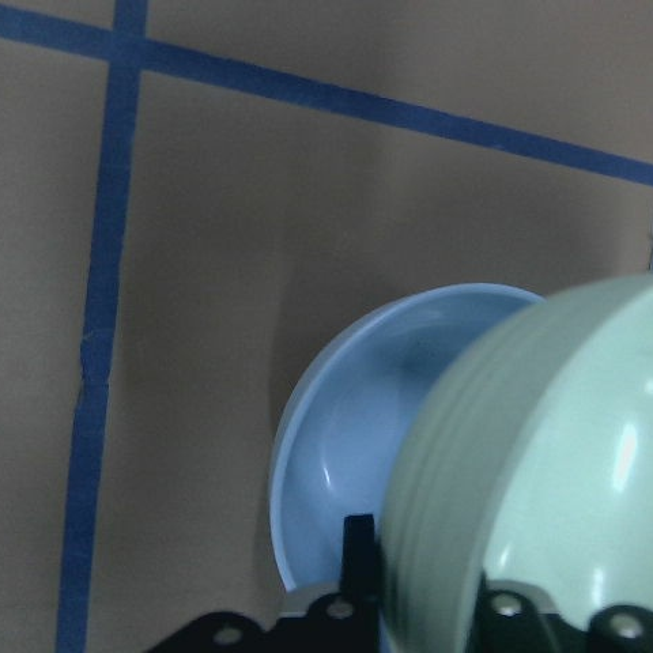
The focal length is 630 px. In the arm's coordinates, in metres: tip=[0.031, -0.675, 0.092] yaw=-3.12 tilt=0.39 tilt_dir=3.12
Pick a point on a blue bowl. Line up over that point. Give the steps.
Blue bowl: pixel (353, 463)
Where the gripper would land: (313, 464)
Error right in the image ≈ 0.018 m
Error up in the image ≈ -0.004 m
Image right, in the arm's axes = (cos(yaw), sin(yaw)) = (cos(-3.12), sin(-3.12)) = (-1.000, -0.022)
Image up, in the arm's axes = (-sin(yaw), cos(yaw)) = (0.022, -1.000)
Move = error right × image right + error up × image up = 0.018 × (-1.000, -0.022) + (-0.004) × (0.022, -1.000) = (-0.018, 0.004) m
Target = tip + move = (0.031, -0.675) + (-0.018, 0.004) = (0.013, -0.671) m
Length of the move = √((-0.018)² + 0.004²) = 0.018 m
Lined up before the move (within 0.02 m)? 0.018 < 0.02, so yes
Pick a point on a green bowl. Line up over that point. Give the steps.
Green bowl: pixel (597, 463)
Where the gripper would land: (313, 464)
Error right in the image ≈ 0.088 m
Error up in the image ≈ 0.002 m
Image right, in the arm's axes = (cos(yaw), sin(yaw)) = (cos(-3.12), sin(-3.12)) = (-1.000, -0.022)
Image up, in the arm's axes = (-sin(yaw), cos(yaw)) = (0.022, -1.000)
Move = error right × image right + error up × image up = 0.088 × (-1.000, -0.022) + 0.002 × (0.022, -1.000) = (-0.088, -0.004) m
Target = tip + move = (0.031, -0.675) + (-0.088, -0.004) = (-0.057, -0.679) m
Length of the move = √((-0.088)² + (-0.004)²) = 0.088 m
Lined up before the move (within 0.02 m)? 0.088 ≥ 0.02, so no
